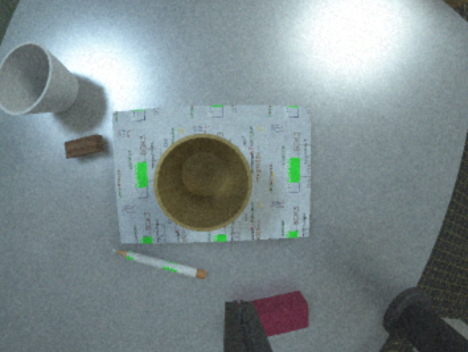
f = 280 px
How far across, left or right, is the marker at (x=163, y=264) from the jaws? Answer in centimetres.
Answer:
left by 7.1 cm
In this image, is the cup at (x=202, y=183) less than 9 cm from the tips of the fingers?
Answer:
no
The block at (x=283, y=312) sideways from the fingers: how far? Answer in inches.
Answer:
right by 2.8 in
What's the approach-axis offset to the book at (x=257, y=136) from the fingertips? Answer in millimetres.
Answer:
roughly 184 mm
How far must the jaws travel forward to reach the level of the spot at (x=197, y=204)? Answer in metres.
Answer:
roughly 0.152 m
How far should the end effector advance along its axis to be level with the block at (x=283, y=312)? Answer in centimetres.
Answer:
roughly 17.3 cm
